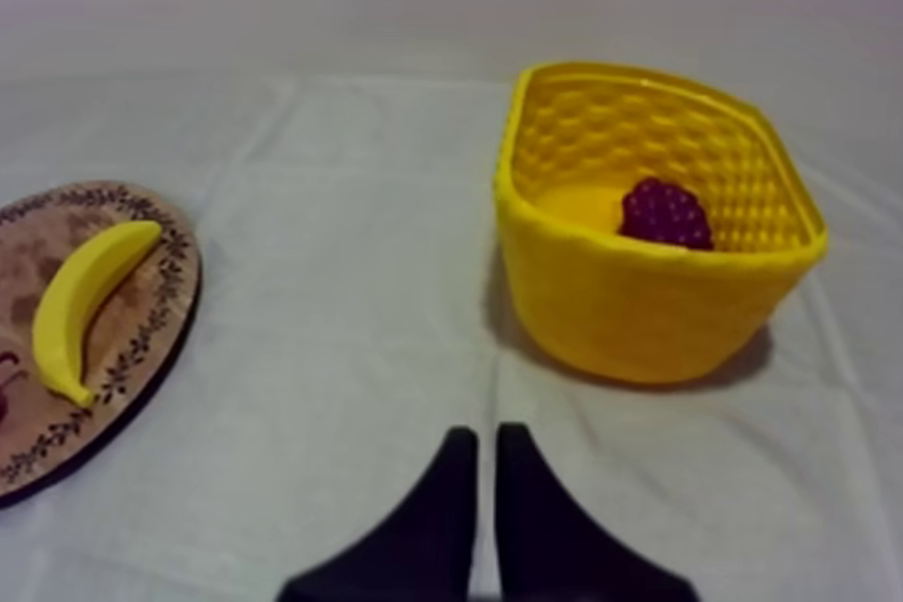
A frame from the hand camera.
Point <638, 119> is 6cm above the table.
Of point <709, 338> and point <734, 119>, point <709, 338> is lower.
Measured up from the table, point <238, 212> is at 0cm.
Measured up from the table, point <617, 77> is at 10cm.
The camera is 27cm above the table.
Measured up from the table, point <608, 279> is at 9cm.
